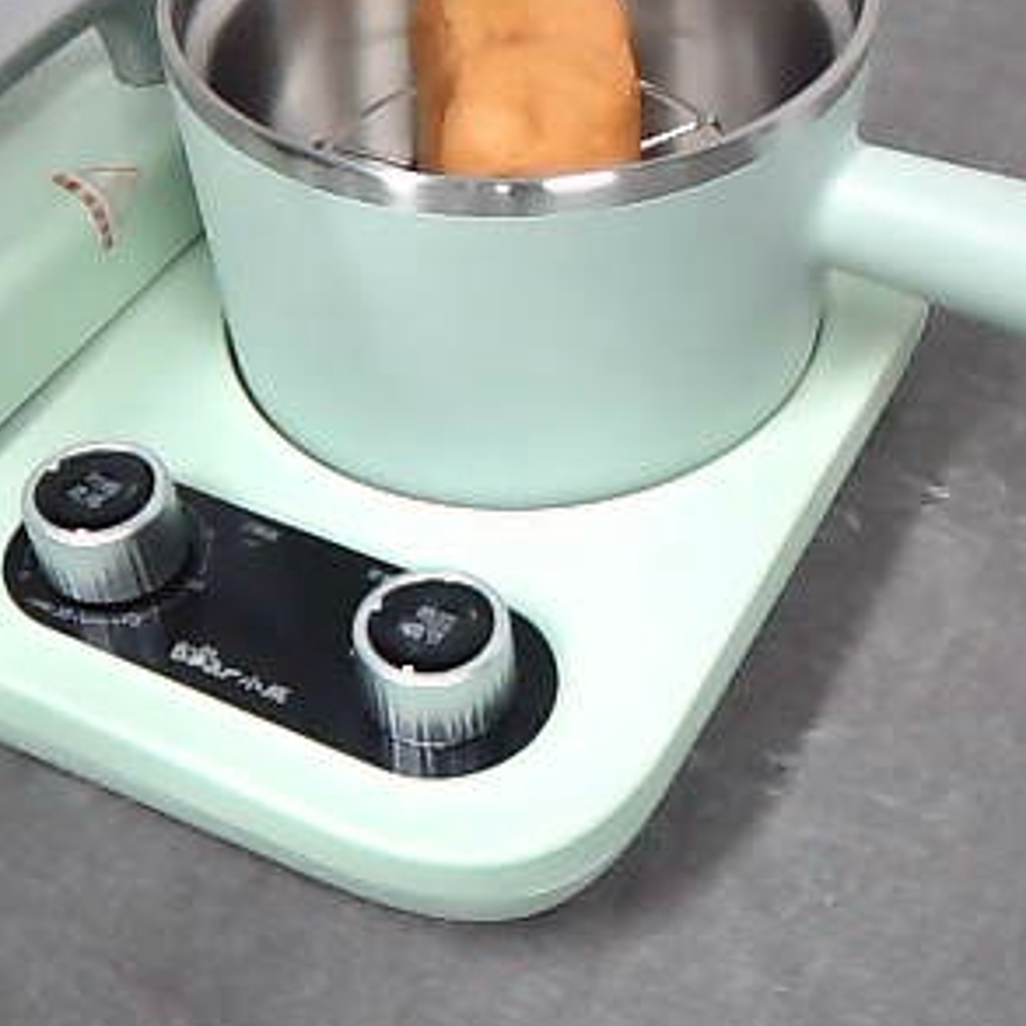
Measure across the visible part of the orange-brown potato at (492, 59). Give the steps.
Physical size: about 4.9 cm
Endpoints: (414, 63), (631, 53)
Apparent size = sqrt((631 - 414)^2 + (63 - 53)^2) = 217 px
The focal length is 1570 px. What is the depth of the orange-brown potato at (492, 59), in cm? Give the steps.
Distance = focal length * physical size / apparent size = 1570 * 4.9 / 217 = 35.5 cm
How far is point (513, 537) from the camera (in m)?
0.366
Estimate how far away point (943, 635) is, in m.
0.415
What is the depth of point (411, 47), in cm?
37.0
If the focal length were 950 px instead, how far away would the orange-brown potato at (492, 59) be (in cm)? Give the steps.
Distance = focal length * physical size / apparent size = 950 * 4.9 / 217 = 21.5 cm
